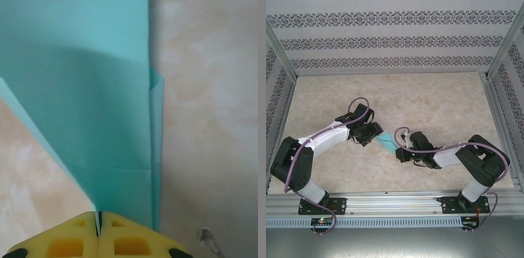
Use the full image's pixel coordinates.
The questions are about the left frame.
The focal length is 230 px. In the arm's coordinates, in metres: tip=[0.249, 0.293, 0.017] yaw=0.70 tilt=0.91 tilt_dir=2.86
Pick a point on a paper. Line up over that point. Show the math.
Paper: pixel (81, 102)
Where the gripper would land: (110, 222)
Gap right in the image ~ -0.011 m
Gap up in the image ~ 0.058 m
Image right, in the arm's axes = (cos(yaw), sin(yaw)) = (cos(0.70), sin(0.70)) = (0.765, 0.644)
Image up, in the arm's axes = (-sin(yaw), cos(yaw)) = (-0.644, 0.765)
Move = gap right * image right + gap up * image up = -0.011 * (0.765, 0.644) + 0.058 * (-0.644, 0.765) = (-0.046, 0.037) m
Target = tip + move = (0.249, 0.293) + (-0.046, 0.037) = (0.203, 0.330) m
Length of the move = sqrt((-0.046)**2 + 0.037**2) = 0.059 m
Lined up before the move (within 0.02 m)? 0.059 >= 0.02, so no
